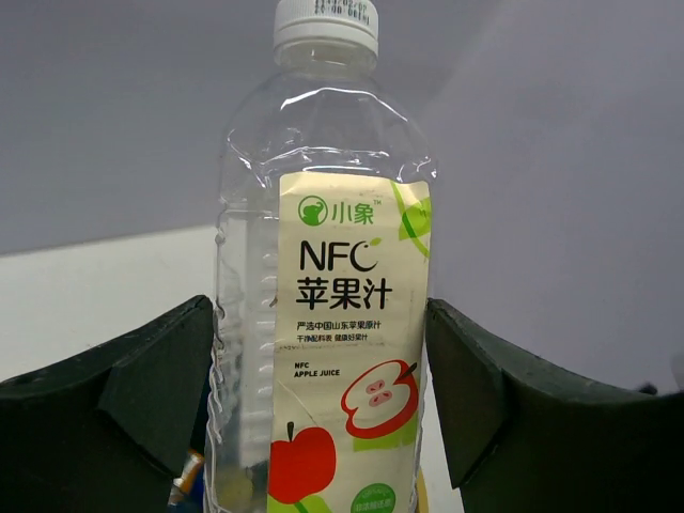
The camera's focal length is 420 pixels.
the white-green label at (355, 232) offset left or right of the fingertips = 1.2 cm right.
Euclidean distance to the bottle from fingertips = 5.0 cm.
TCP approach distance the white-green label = 0.5 cm.
